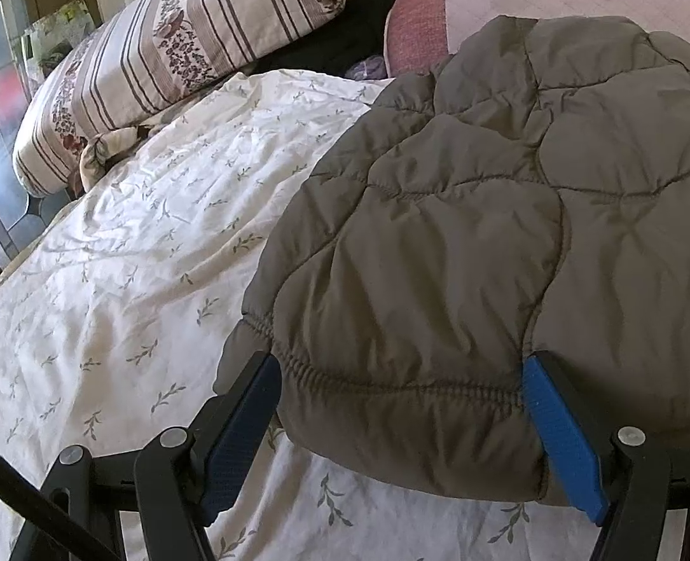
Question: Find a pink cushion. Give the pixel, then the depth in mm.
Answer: (x=597, y=6), 343 mm

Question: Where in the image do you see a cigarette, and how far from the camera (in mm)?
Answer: not in view

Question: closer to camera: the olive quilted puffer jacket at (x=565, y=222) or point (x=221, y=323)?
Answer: olive quilted puffer jacket at (x=565, y=222)

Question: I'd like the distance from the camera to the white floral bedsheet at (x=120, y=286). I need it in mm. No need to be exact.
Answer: 306

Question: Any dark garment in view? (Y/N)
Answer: Y

